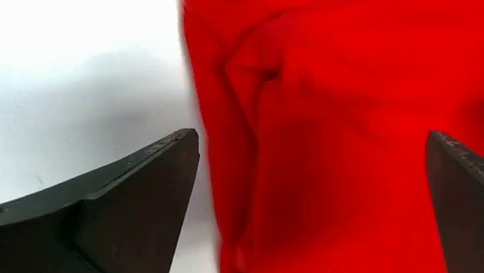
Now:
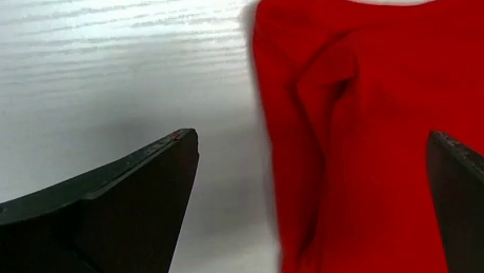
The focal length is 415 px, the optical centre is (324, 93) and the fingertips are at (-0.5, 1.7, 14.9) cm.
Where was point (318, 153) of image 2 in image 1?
[253, 135]
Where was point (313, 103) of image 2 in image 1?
[243, 87]
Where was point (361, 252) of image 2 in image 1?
[296, 237]
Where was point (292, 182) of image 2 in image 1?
[226, 165]
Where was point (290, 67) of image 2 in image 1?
[222, 47]
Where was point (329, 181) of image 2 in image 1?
[262, 164]
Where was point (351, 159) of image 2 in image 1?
[285, 142]
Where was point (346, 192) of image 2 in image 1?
[280, 175]
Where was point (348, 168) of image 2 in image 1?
[282, 151]
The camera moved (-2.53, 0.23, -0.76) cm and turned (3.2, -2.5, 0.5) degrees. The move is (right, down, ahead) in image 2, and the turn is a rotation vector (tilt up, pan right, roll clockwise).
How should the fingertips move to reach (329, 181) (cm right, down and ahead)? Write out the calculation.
Same point in image 1: (262, 164)
Lens distortion: small
Without the rotation = (262, 164) rotated by (-3.2, 2.5, -0.5) degrees = (281, 188)
Shift in x = 281 - 329 = -48 px
Pixels from centre = 281 - 324 = -43 px
Depth = (focal length · move right - pixels from centre · move ahead) / shift = (415 · (-2.53) - (-43) · (-0.76)) / (-48) = (-1049.95 - 32.68) / (-48) = -1082.63 / (-48) = 22.6 cm
Right of the camera = (x - centre x) · depth / focal length = (329 - 324) · 22.6 / 415 = 0.3 cm
Down from the camera = (y - centre y) · depth / focal length = (181 - 93) · 22.6 / 415 = 4.8 cm
Offset = (right, down, depth) - fingertips = (0.3, 4.8, 22.6) - (-0.5, 1.7, 14.9) = (0.8, 3.1, 7.7) cm
Between the fingers? no
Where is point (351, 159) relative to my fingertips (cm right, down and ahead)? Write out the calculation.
Same point in image 1: (285, 142)
Lens distortion: small
Without the rotation = (285, 142) rotated by (-3.2, 2.5, -0.5) degrees = (303, 166)
Shift in x = 303 - 351 = -48 px
Pixels from centre = 303 - 324 = -21 px
Depth = (focal length · move right - pixels from centre · move ahead) / shift = (415 · (-2.53) - (-21) · (-0.76)) / (-48) = (-1049.95 - 15.96) / (-48) = -1065.91 / (-48) = 22.2 cm
Right of the camera = (x - centre x) · depth / focal length = (351 - 324) · 22.2 / 415 = 1.4 cm
Down from the camera = (y - centre y) · depth / focal length = (159 - 93) · 22.2 / 415 = 3.5 cm
Offset = (right, down, depth) - fingertips = (1.4, 3.5, 22.2) - (-0.5, 1.7, 14.9) = (1.9, 1.8, 7.3) cm
Between the fingers? no
